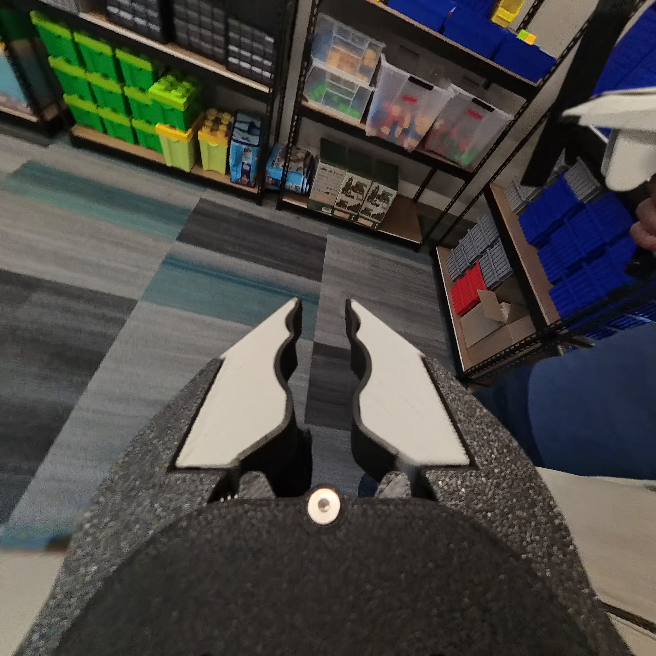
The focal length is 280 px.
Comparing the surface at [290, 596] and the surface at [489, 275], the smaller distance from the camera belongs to the surface at [290, 596].
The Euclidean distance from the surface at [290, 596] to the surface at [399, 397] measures 0.050 metres.
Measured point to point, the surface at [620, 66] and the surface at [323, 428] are 2.180 metres apart.
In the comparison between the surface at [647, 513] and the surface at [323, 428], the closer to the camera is the surface at [647, 513].
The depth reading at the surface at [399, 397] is 0.079 metres.
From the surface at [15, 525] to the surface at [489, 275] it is 2.381 metres.
